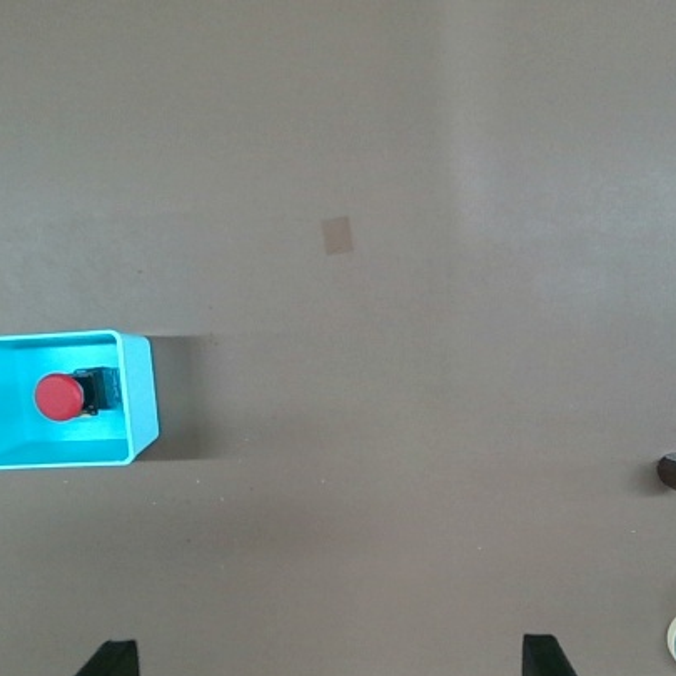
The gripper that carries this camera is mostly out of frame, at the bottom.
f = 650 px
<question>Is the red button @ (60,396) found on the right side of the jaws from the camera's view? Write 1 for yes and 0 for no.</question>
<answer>0</answer>
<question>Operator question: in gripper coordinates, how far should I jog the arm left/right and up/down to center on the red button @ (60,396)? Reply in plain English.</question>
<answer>In the tool frame, pointing the fingers straight at the red button @ (60,396) calls for a shift of 9.3 inches to the left and 1.6 inches up.</answer>
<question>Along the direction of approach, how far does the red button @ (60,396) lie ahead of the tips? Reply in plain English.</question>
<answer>Only counting the approach direction, the red button @ (60,396) is forward of the fingertip plane by 13.6 inches.</answer>
